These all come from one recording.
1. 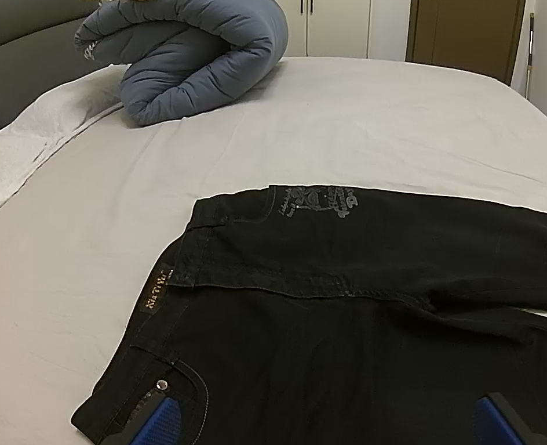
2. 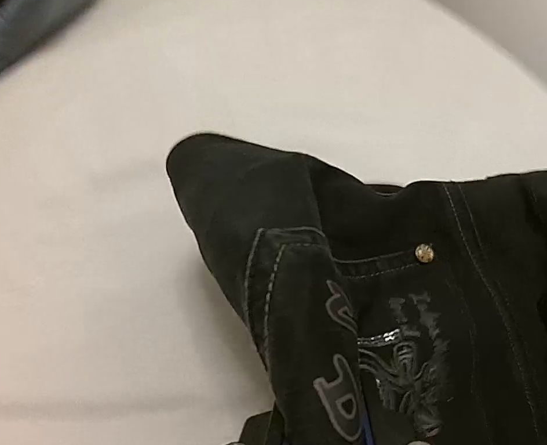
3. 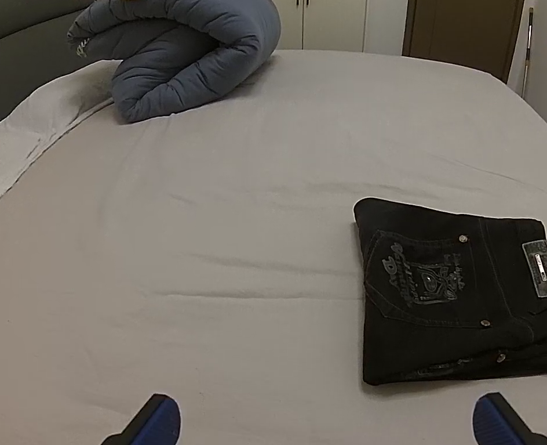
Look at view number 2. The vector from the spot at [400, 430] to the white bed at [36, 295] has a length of twenty-six centimetres.
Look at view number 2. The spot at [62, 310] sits twenty-two centimetres from the camera.
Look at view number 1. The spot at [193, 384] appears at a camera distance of thirty-one centimetres.
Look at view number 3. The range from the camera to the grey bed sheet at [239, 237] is forty-nine centimetres.
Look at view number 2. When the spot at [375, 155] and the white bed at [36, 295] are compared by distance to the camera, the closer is the white bed at [36, 295].
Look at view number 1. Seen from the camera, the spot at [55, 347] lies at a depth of thirty-seven centimetres.
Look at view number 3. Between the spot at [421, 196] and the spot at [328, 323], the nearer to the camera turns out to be the spot at [328, 323].
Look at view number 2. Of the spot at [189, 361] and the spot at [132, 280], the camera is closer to the spot at [189, 361].
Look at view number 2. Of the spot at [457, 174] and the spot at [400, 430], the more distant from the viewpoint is the spot at [457, 174].
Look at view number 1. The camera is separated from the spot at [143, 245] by fifty-one centimetres.
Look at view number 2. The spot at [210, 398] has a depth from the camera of eighteen centimetres.
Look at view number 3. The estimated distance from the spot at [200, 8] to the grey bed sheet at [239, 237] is seventy-two centimetres.
